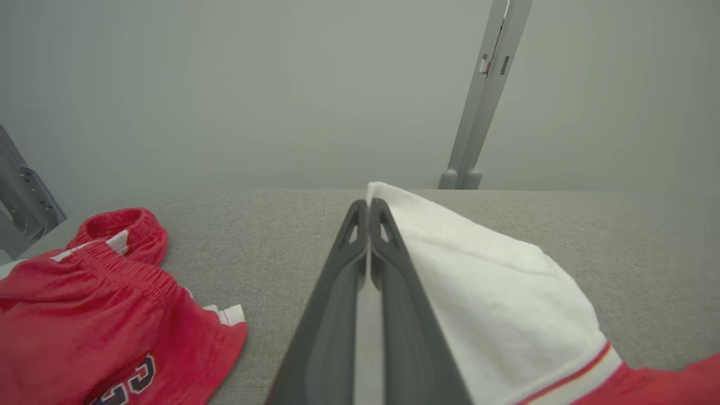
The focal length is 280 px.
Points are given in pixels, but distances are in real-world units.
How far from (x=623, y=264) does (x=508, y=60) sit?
439mm

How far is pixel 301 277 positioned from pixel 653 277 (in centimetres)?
34.8

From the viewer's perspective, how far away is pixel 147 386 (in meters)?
0.15

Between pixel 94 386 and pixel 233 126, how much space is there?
528 mm

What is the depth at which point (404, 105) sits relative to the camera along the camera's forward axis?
581 millimetres

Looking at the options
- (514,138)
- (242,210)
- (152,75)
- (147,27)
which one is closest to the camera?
(242,210)

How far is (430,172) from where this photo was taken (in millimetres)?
683

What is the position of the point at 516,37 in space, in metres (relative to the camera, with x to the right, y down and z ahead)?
(0.306, -0.302, 0.521)

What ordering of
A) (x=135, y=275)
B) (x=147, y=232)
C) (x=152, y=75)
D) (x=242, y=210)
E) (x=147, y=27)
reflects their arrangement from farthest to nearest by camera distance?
(x=152, y=75)
(x=147, y=27)
(x=242, y=210)
(x=147, y=232)
(x=135, y=275)

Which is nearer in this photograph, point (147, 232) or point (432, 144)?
point (147, 232)

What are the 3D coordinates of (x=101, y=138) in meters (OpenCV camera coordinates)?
(-0.556, -0.120, 0.573)

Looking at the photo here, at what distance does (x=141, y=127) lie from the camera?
1.864 feet

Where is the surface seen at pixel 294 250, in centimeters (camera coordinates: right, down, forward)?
(-6.2, 5.5, 26.4)

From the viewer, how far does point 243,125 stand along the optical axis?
1.910 ft

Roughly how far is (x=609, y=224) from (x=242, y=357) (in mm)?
430

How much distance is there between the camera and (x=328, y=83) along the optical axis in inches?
21.46

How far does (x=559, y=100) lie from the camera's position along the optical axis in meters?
0.59

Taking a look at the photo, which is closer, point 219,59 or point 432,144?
point 219,59

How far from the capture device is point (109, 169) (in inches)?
24.30

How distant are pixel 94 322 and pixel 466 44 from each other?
630mm

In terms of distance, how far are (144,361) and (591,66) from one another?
0.82 meters

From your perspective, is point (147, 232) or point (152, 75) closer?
point (147, 232)

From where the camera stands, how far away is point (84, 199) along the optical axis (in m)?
0.66
